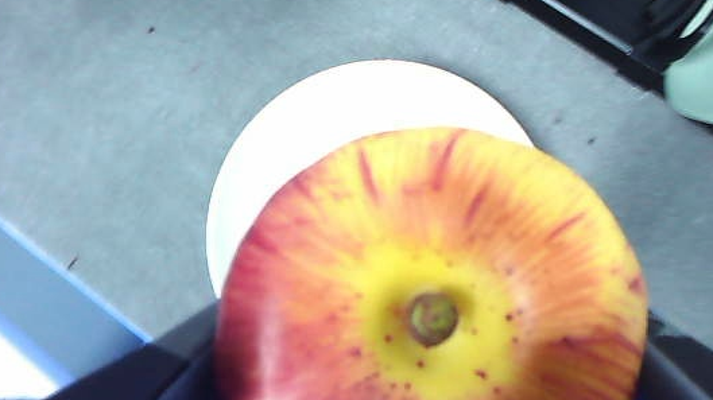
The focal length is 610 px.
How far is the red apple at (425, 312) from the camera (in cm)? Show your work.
Physical size ≈ 6.5 cm
Edges: (221, 312), (646, 312)
Size in the image = 646 − 221 = 425 px
Distance from the camera = focal length × physical size / size in the image = 610 × 6.5 / 425 = 9.3 cm
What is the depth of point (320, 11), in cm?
41.2
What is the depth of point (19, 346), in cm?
35.9
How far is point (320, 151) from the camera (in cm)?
38.1
